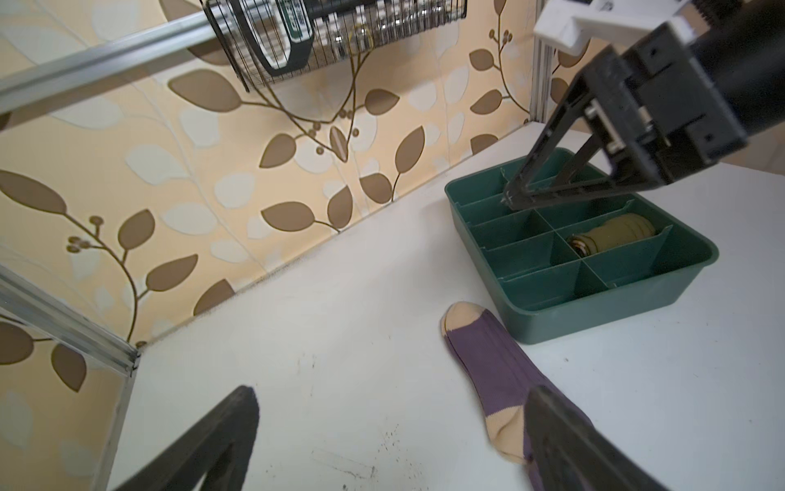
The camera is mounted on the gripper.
Prompt: Does hugging the right side of the frame give less or more clearance from the dark green divided plastic tray at (557, 293) than hugging the left side?
Response: Less

Prompt: Say the dark green divided plastic tray at (557, 293) is blown rightward. Does it drift toward the middle or the edge of the image?
Response: The edge

Prompt: From the camera's view, which way should the gripper move to get away from the sock at (503, 372): left or right?
Response: Left

Prompt: Should the gripper head right in the camera's view if it wants to get sideways closer to the sock at (503, 372)?
Response: Yes

